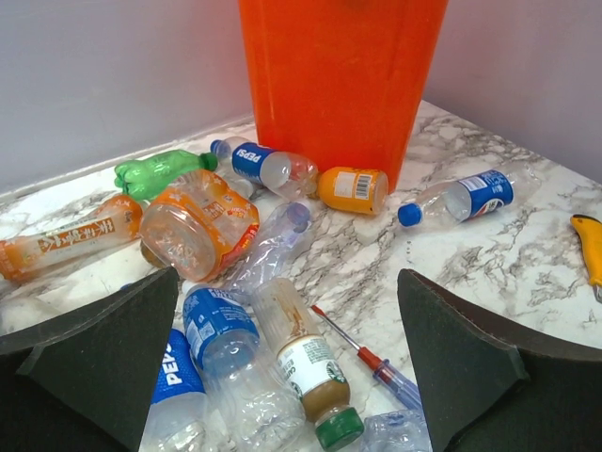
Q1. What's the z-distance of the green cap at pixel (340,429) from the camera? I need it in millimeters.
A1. That's 303 mm.

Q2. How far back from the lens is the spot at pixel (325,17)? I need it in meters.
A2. About 0.422 m from the camera.

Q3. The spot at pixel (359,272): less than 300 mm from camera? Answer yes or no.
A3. No

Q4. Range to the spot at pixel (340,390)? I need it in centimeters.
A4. Depth: 32.1 cm.

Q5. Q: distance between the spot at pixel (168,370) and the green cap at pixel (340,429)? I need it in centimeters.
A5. Around 15.7 cm, point to point.

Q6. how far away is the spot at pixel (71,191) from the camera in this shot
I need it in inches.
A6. It's roughly 23.2 in from the lens.

